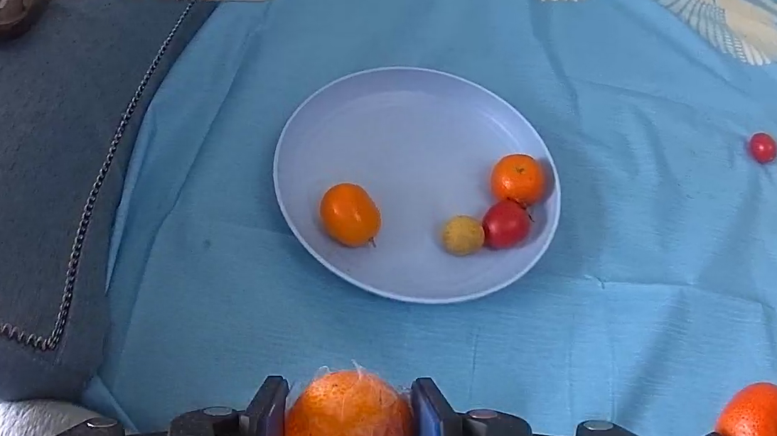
Would you be wrong to say the red tomato at x=507, y=221 is in neither the centre nor the left of the picture? No
For someone being photographed and looking back at this camera, is the red tomato at x=507, y=221 on their left or right? Left
